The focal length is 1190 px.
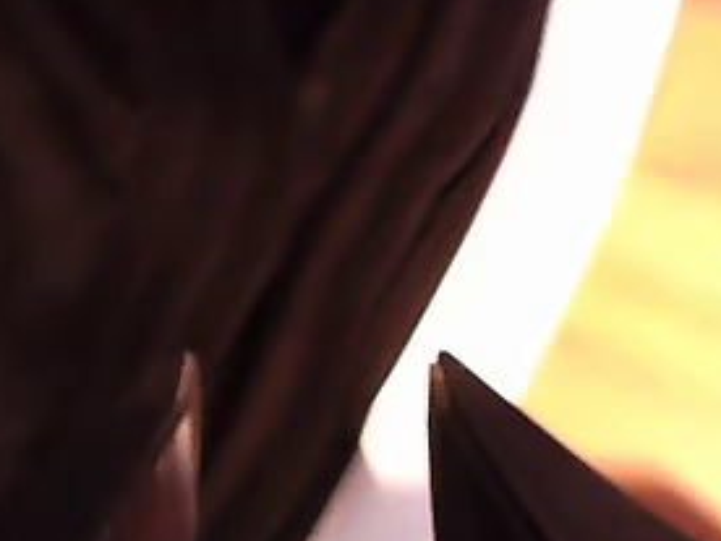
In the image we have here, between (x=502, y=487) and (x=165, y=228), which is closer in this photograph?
(x=502, y=487)

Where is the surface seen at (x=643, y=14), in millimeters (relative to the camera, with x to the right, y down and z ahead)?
(71, -64, 297)

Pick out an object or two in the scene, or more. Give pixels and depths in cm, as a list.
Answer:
- shorts [92, 30]: 32.1 cm

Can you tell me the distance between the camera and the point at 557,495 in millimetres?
87

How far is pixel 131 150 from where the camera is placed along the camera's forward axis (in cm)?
30.4

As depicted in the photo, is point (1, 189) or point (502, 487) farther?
point (1, 189)

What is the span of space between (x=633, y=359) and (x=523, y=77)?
7.0 cm

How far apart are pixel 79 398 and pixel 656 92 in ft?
0.52

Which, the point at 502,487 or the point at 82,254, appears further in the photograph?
the point at 82,254

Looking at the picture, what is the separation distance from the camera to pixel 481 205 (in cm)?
28.5

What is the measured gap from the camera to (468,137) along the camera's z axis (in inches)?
10.99

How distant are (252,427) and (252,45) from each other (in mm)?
98

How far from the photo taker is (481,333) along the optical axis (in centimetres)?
28.1

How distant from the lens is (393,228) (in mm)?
276

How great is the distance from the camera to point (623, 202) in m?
0.29

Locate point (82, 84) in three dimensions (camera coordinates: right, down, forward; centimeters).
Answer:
(-7.5, -5.0, 31.5)

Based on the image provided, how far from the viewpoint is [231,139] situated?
0.29 metres

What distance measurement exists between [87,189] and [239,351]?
64 mm
